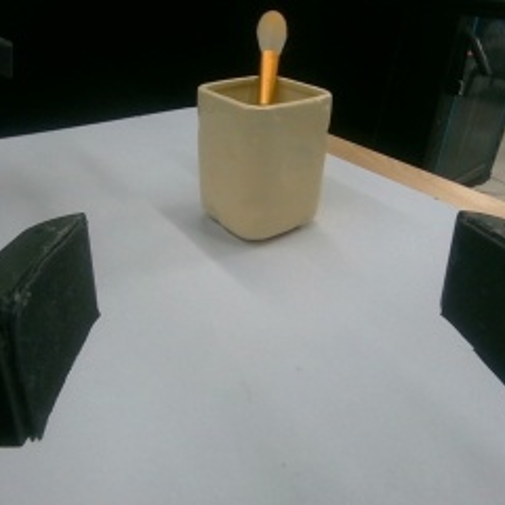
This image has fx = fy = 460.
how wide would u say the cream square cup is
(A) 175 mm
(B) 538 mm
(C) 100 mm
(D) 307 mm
C

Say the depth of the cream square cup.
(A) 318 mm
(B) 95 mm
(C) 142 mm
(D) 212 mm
A

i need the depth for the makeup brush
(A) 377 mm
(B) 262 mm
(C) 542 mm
A

